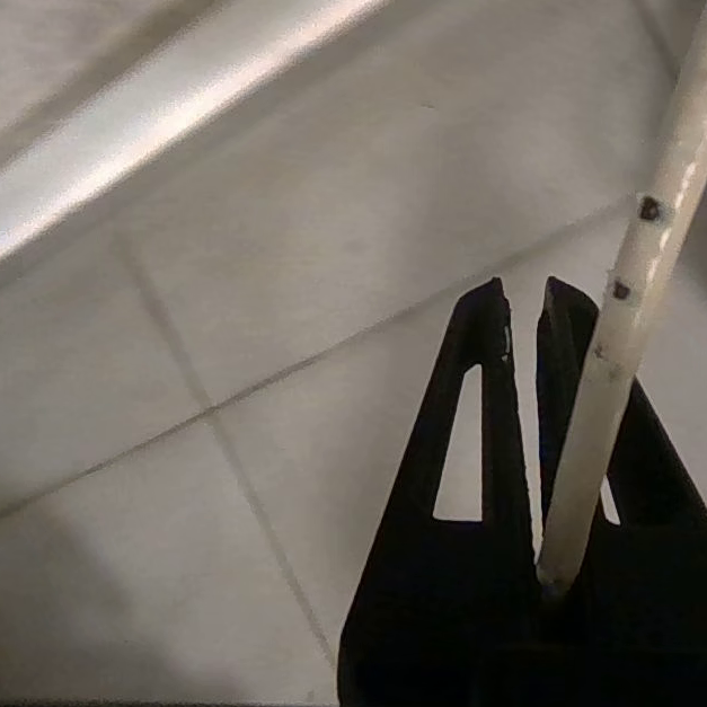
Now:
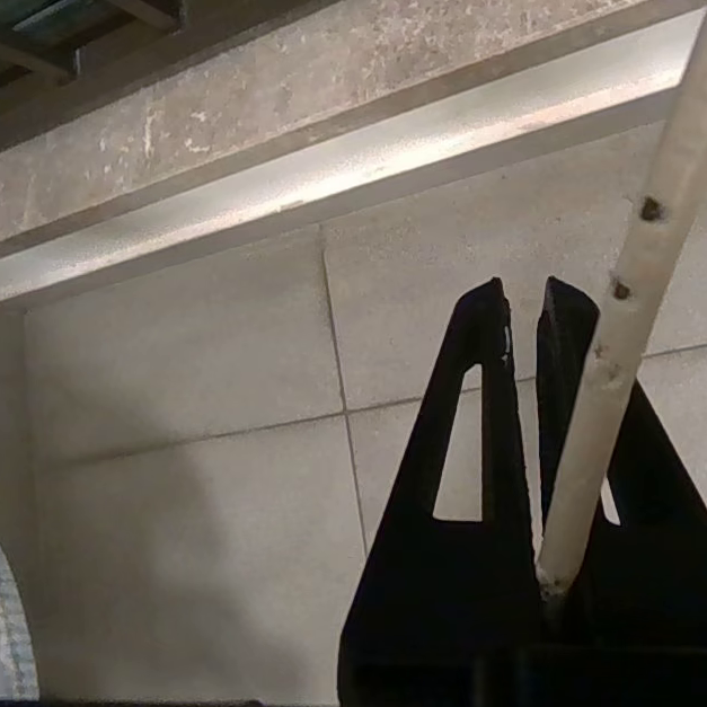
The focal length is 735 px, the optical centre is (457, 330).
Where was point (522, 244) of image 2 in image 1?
[330, 185]
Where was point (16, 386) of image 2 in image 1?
out of view
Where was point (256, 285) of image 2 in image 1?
[72, 303]
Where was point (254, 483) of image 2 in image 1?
[141, 508]
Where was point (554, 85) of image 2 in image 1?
[292, 1]
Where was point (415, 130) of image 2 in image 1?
[160, 93]
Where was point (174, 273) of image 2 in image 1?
out of view
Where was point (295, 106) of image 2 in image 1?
out of view
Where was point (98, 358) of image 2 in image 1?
out of view
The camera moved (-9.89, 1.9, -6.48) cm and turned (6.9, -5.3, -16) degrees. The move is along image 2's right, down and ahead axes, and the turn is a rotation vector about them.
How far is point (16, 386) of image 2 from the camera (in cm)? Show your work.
Same point in image 1: out of view, so can't triangulate
Depth ≈ 114.1 cm
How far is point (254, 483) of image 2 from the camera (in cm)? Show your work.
Same point in image 1: (141, 508)
Lens distortion: small
Corrected for the turn = (141, 508) rotated by (-6.9, 5.3, 16) degrees = (162, 510)
Parallax in x = 162 − 254 = -92 px
Pixels from centre = 162 − 457 = -295 px
Depth = (focal length × move right − pixels from centre × move ahead) ÷ parallax = (735 × (-9.89) − (-295) × (-6.48)) ÷ (-92) = (-7269.15 − 1911.6) ÷ (-92) = -9180.75 ÷ (-92) = 99.8 cm
